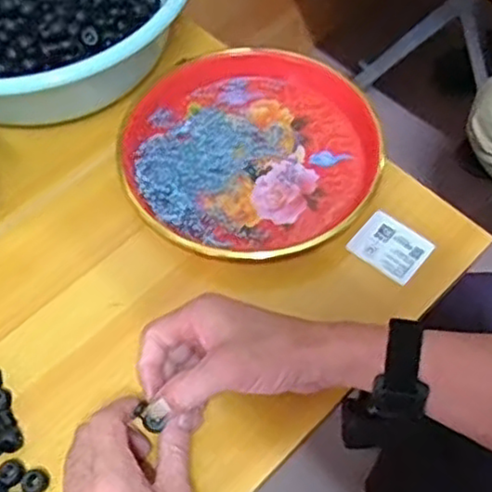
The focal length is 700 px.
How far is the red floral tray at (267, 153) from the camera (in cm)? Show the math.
Opposite edges: (119, 153), (384, 153)
Physical size: about 23.0 cm
Apparent size = 384 - 119 = 265 px
Distance = focal length * physical size / apparent size = 700 * 23.0 / 265 = 60.8 cm
